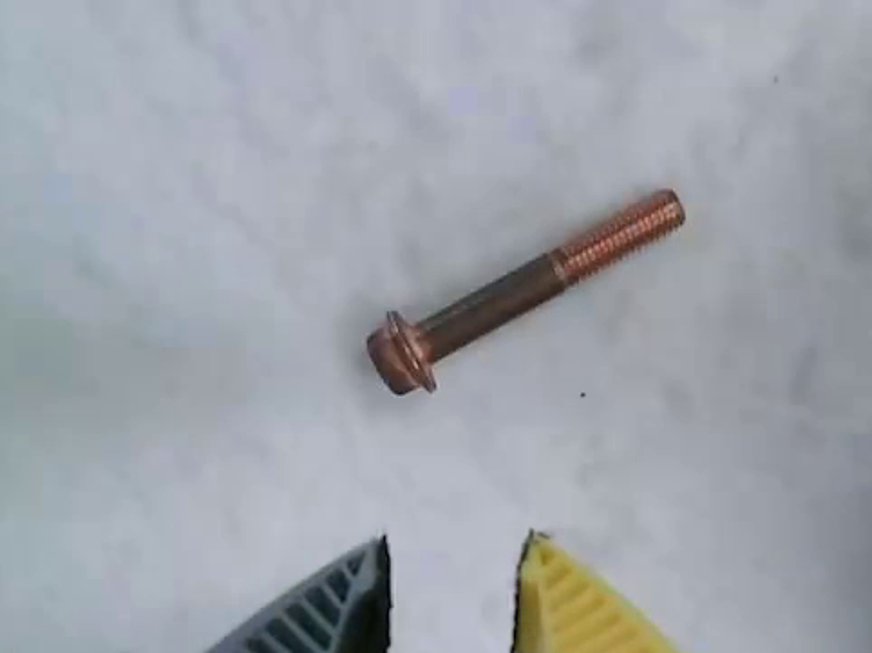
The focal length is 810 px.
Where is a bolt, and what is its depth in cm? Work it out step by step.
Pixel: (520, 292)
Edges: (375, 367), (670, 233)
Apparent size = sqrt((670 - 375)**2 + (367 - 233)**2) = 324 px
Actual size ~ 7.5 cm
Depth = focal length * actual size / apparent size = 810 * 7.5 / 324 = 18.8 cm
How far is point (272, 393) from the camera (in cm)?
20.4
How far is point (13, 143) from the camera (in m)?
0.19
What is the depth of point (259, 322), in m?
0.20
